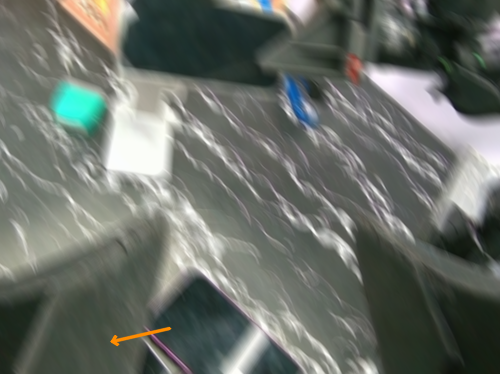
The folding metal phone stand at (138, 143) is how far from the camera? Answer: Approximately 40.1 cm
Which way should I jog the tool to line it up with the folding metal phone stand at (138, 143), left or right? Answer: Left
